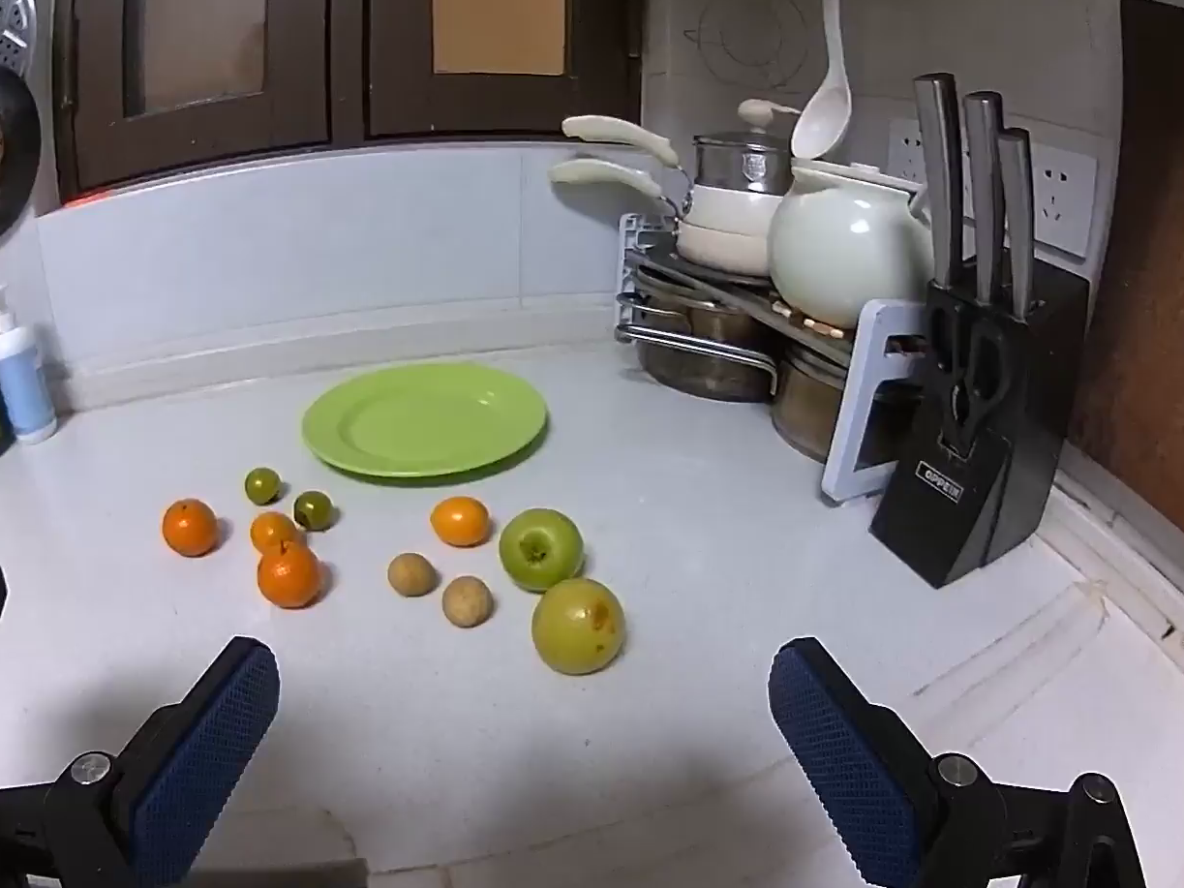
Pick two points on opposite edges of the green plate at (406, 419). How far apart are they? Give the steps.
True size ≈ 22.2 cm
Edge pixels: (301, 427), (546, 414)
Size in pixels = √((546 − 301)² + (427 − 414)²) = 245 px
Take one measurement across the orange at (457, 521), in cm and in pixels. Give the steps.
True size ≈ 4.1 cm
Edge pixels: (430, 521), (491, 521)
Size in pixels = 491 − 430 = 61 px
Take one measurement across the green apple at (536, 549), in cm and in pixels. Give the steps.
True size ≈ 4.8 cm
Edge pixels: (505, 567), (576, 528)
Size in pixels = √((576 − 505)² + (567 − 528)²) = 81 px
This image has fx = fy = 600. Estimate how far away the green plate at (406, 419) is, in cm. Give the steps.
Depth = focal length × true size ÷ size in pixels = 600 × 22.2 ÷ 245 = 54.4 cm
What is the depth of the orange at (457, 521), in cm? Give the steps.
Depth = focal length × true size ÷ size in pixels = 600 × 4.1 ÷ 61 = 40.3 cm
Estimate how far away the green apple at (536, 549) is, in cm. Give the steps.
Depth = focal length × true size ÷ size in pixels = 600 × 4.8 ÷ 81 = 35.6 cm
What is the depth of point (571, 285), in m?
0.728
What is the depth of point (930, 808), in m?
0.056
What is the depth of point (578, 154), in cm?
64.3
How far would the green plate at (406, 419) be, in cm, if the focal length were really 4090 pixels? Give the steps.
Depth = focal length × true size ÷ size in pixels = 4090 × 22.2 ÷ 245 = 370.6 cm
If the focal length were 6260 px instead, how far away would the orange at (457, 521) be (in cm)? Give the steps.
Depth = focal length × true size ÷ size in pixels = 6260 × 4.1 ÷ 61 = 420.8 cm
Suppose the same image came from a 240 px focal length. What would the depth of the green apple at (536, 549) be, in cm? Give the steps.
Depth = focal length × true size ÷ size in pixels = 240 × 4.8 ÷ 81 = 14.2 cm
